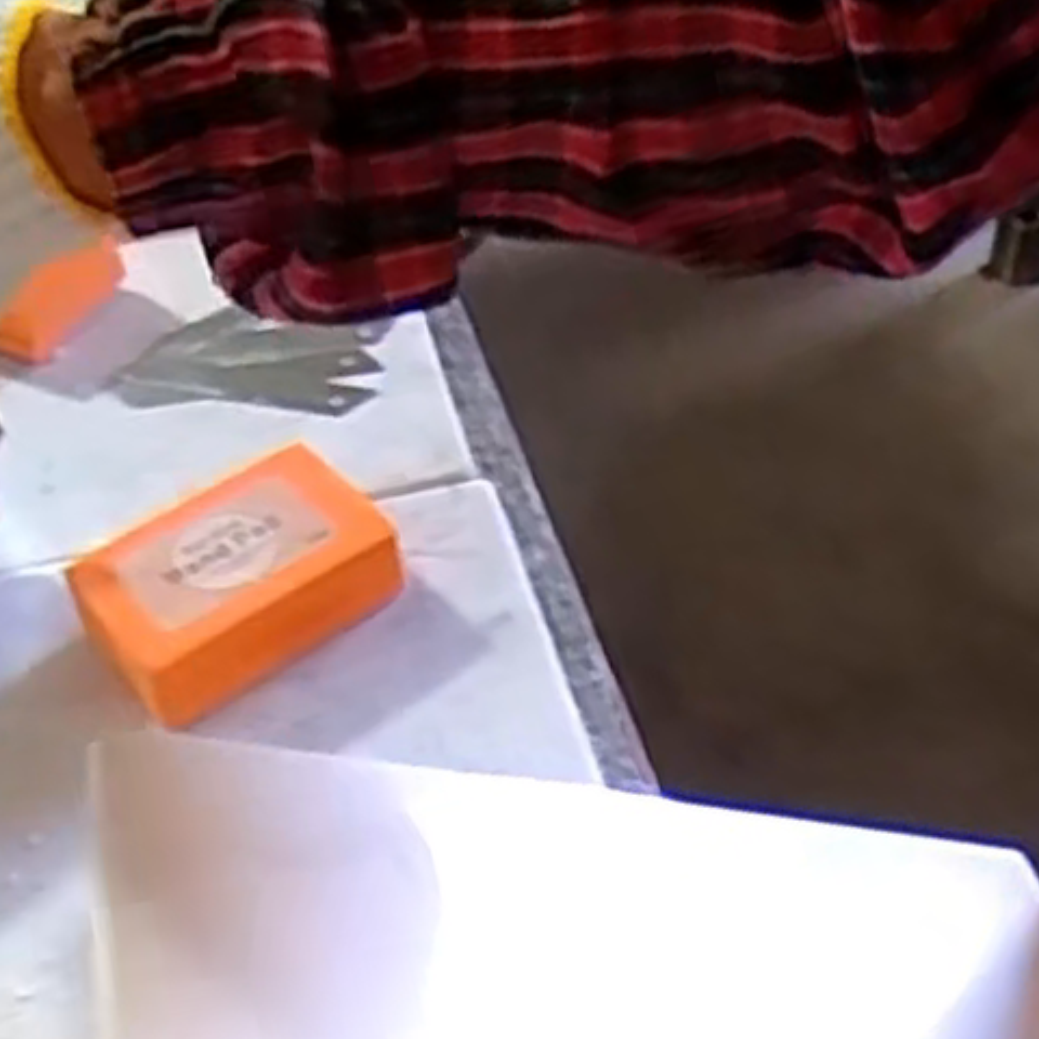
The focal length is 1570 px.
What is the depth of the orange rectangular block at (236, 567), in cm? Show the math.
Edge pixels: (108, 663), (376, 503)
True size ≈ 10.1 cm
Size in the image = √((376 - 108)² + (663 - 503)²) = 312 px
Depth = focal length · true size / size in the image = 1570 · 10.1 / 312 = 50.8 cm
